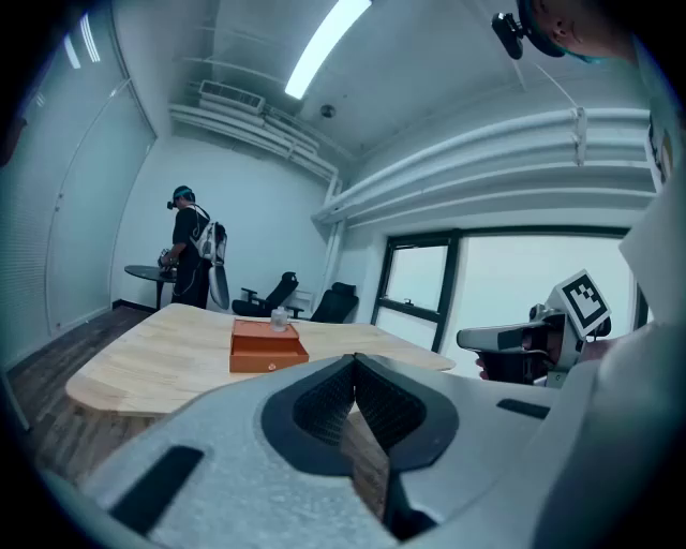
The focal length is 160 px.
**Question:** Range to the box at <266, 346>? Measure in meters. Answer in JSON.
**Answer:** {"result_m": 0.515}

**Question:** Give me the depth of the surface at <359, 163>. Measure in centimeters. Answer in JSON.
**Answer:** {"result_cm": 249.8}

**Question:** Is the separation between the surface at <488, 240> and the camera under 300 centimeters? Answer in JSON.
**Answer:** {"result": true}

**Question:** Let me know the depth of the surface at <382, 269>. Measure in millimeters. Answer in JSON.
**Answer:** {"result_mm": 2115}

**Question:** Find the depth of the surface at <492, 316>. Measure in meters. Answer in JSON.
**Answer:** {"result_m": 1.055}

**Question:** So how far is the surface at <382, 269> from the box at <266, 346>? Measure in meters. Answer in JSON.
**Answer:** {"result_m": 1.796}

